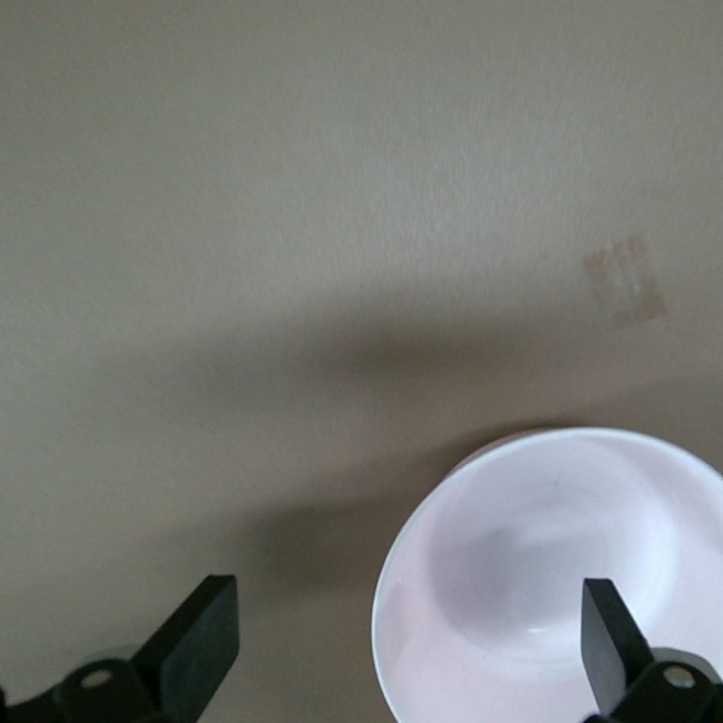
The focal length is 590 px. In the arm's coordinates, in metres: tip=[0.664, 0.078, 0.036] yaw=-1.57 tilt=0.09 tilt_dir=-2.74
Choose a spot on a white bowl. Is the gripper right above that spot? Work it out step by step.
White bowl: pixel (546, 511)
Spot straight below the gripper: (414, 540)
Gap right in the image: about 0.046 m
Gap up in the image: about 0.003 m
Image right, in the arm's axes = (cos(yaw), sin(yaw)) = (cos(-1.57), sin(-1.57)) = (0.001, -1.000)
Image up, in the arm's axes = (-sin(yaw), cos(yaw)) = (1.000, 0.001)
Move = gap right * image right + gap up * image up = 0.046 * (0.001, -1.000) + 0.003 * (1.000, 0.001) = (0.003, -0.046) m
Goal = tip + move = (0.664, 0.078) + (0.003, -0.046) = (0.667, 0.032) m
Distance to move = sqrt(0.003^2 + (-0.046)^2) = 0.046 m
Lined up (within 0.02 m)? 0.046 >= 0.02, so no
